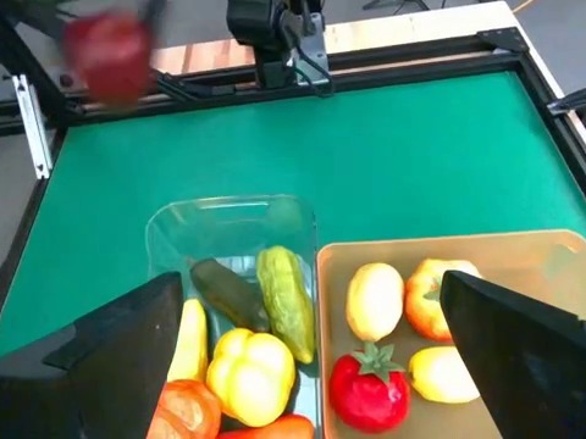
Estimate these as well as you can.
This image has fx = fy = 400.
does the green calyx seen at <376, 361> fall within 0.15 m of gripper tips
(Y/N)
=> N
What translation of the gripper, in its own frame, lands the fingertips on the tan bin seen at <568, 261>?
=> right 0.269 m; down 0.117 m; forward 0.249 m
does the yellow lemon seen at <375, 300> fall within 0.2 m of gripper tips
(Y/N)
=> N
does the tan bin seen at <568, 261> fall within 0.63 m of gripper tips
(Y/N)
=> Y
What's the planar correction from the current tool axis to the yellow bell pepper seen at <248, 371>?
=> left 0.039 m; down 0.176 m
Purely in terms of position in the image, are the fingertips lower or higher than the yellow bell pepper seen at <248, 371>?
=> higher
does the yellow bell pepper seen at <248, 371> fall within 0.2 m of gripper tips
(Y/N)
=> N
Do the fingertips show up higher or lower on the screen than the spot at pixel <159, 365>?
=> higher
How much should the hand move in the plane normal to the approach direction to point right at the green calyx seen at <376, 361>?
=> right 0.071 m; down 0.180 m
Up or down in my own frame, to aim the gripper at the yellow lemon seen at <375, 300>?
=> down
